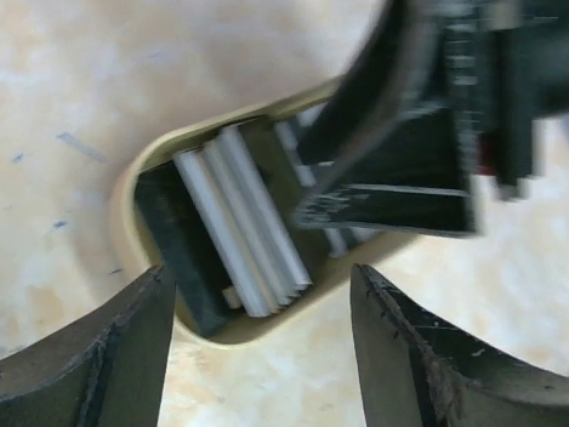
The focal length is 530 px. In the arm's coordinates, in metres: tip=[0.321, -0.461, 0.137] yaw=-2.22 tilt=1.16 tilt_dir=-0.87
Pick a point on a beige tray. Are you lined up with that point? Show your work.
Beige tray: pixel (132, 243)
Spot straight below the gripper: (145, 302)
Error right in the image ≈ -0.014 m
Error up in the image ≈ 0.025 m
Image right, in the arm's axes = (cos(yaw), sin(yaw)) = (cos(-2.22), sin(-2.22)) = (-0.605, -0.797)
Image up, in the arm's axes = (-sin(yaw), cos(yaw)) = (0.797, -0.605)
Move = error right × image right + error up × image up = -0.014 × (-0.605, -0.797) + 0.025 × (0.797, -0.605) = (0.028, -0.004) m
Target = tip + move = (0.321, -0.461) + (0.028, -0.004) = (0.349, -0.465) m
Length of the move = √(0.028² + (-0.004)²) = 0.028 m
Lined up (within 0.02 m)? 0.028 ≥ 0.02, so no
